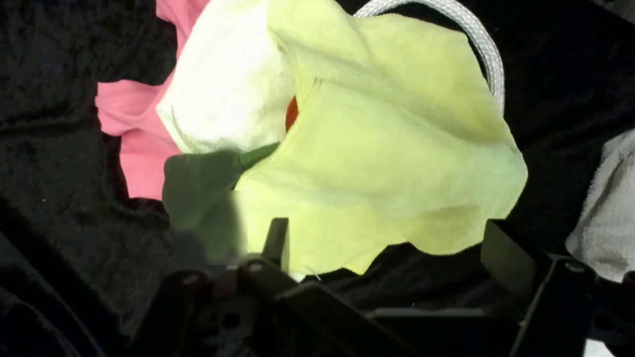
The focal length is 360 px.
- depth to pixel (469, 249): 339 mm
- measured distance pixel (517, 141) to pixel (391, 304): 190 mm
- pixel (391, 304) distance from lens: 350 mm
